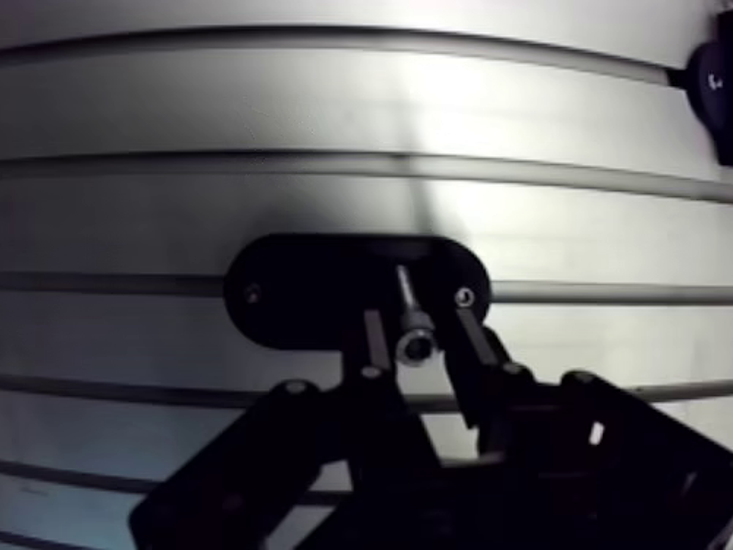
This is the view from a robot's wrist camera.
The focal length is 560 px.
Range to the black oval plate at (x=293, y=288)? The range from the camera to the black oval plate at (x=293, y=288) is 0.209 m.
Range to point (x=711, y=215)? The range from the camera to point (x=711, y=215) is 0.231 m.
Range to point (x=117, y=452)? The range from the camera to point (x=117, y=452) is 0.233 m.
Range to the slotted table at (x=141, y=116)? The range from the camera to the slotted table at (x=141, y=116) is 0.203 m.
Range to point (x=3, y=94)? The range from the camera to point (x=3, y=94) is 0.195 m.
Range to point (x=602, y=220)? The range from the camera to point (x=602, y=220) is 0.227 m.
